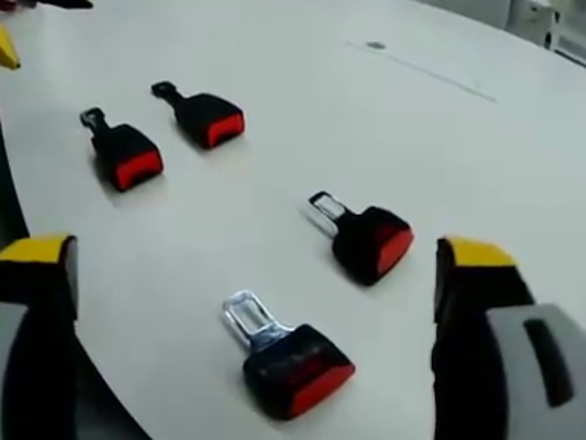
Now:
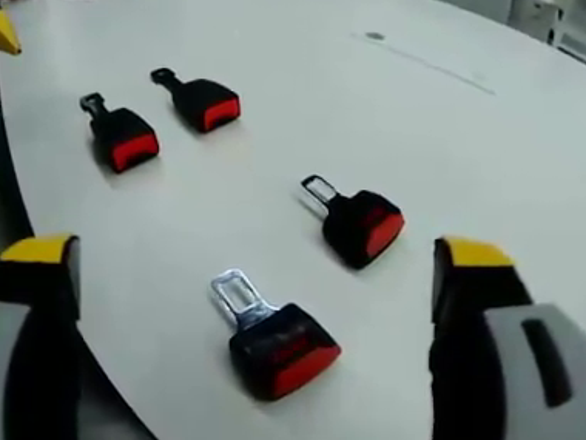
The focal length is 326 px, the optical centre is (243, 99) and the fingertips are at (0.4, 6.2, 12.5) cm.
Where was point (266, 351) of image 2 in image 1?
[282, 373]
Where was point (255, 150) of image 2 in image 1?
[259, 165]
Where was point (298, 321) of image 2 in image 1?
[312, 342]
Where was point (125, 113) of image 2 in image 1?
[127, 129]
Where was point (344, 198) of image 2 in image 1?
[353, 215]
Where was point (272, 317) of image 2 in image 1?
[286, 338]
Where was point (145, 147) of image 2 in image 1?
[149, 165]
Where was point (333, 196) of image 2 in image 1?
[342, 213]
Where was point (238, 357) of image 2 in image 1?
[252, 379]
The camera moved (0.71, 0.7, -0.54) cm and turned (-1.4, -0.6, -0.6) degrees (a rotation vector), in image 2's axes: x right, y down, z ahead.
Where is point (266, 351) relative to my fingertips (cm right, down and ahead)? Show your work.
Match in image 1: (282, 373)
Lens distortion: too large to triangulate
Depth by eye ≈ 13.2 cm
Right of the camera ≈ 1.2 cm
Down from the camera ≈ 13.1 cm
From the fingertips = (right, down, depth) - fingertips = (1.2, 13.1, 13.2) - (0.4, 6.2, 12.5) = (0.8, 6.9, 0.7) cm
Between the fingers? no
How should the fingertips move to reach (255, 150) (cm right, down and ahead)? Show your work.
Match in image 1: (259, 165)
Lens distortion: small
With the camera's turn undone = (259, 165) rotated by (1.4, 0.6, 0.6) degrees = (262, 157)
Parallax in x = 262 - 255 = 7 px, too small to triangulate
Depth by eye ≈ 31.0 cm
Right of the camera = (x - centre x) * depth / focal length = (255 - 243) * 31.0 / 326 = 1.1 cm
Down from the camera = (y - centre y) * depth / focal length = (150 - 99) * 31.0 / 326 = 4.8 cm
From the fingertips = (right, down, depth) - fingertips = (1.1, 4.8, 31.0) - (0.4, 6.2, 12.5) = (0.7, -1.4, 18.5) cm
Between the fingers? no
